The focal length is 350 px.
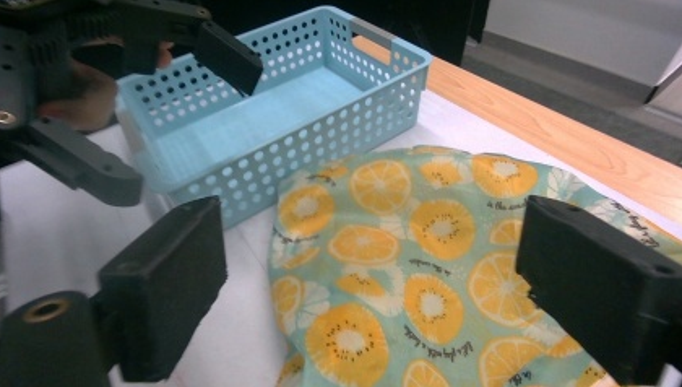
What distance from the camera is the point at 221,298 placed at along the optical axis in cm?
29.4

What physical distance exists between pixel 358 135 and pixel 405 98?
0.212ft

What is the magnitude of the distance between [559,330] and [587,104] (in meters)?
1.536

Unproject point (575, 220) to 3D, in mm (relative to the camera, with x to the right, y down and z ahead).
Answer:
(54, 6, 81)

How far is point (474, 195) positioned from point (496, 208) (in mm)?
17

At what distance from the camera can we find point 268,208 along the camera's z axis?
1.164ft

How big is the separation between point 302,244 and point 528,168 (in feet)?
0.582

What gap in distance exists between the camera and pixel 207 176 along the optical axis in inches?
11.22

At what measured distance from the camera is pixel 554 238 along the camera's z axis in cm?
8.4

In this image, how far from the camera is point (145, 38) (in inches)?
7.18

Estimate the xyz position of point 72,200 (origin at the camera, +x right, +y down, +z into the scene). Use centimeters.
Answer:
(-29.8, 0.8, 38.7)

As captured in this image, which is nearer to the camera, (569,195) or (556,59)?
(569,195)

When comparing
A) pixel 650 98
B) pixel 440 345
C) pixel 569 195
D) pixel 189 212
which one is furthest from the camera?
pixel 650 98

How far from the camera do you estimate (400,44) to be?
1.273 feet

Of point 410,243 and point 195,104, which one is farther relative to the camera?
point 195,104

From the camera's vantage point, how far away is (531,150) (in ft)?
1.233

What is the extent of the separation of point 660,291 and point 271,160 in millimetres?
283

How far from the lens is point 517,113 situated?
451 mm

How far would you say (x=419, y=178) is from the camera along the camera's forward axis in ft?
0.893

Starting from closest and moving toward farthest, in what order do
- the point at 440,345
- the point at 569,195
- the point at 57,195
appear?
the point at 440,345 < the point at 569,195 < the point at 57,195

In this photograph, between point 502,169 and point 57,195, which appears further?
point 57,195

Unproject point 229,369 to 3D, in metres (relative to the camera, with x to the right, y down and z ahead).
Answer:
(-0.081, 0.129, 0.256)

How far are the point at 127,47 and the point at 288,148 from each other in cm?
15.4
